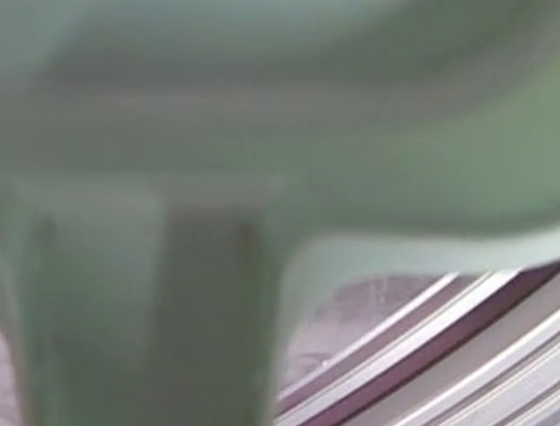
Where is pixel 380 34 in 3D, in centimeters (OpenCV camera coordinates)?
(1.4, -2.4, 9.4)

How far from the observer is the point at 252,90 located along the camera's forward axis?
9.5cm

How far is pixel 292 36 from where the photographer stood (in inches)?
3.67

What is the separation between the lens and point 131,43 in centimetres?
9.2

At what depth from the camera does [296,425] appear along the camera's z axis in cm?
19.7

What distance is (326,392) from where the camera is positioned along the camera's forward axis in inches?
7.35

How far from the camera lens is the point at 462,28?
95 mm

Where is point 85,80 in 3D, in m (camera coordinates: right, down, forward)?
(-0.026, -0.018, 0.092)

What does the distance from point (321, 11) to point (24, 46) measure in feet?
0.132

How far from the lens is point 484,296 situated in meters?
0.176

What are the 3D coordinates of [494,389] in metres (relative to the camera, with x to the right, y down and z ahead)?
(0.067, 0.054, 0.207)

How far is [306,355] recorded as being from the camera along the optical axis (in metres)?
0.167

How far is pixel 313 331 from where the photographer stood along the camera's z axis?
6.32 inches
